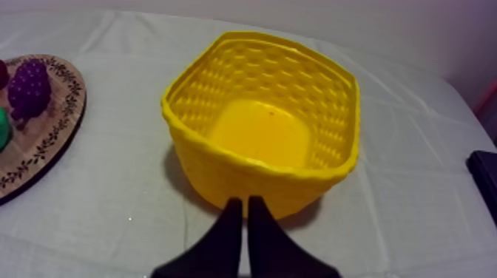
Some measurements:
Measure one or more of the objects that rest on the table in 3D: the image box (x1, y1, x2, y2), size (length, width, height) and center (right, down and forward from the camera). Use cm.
yellow plastic basket: [161, 32, 360, 219]; [22.2, 18.2, 11.0]; [1.7, -2.1, 32.0] cm

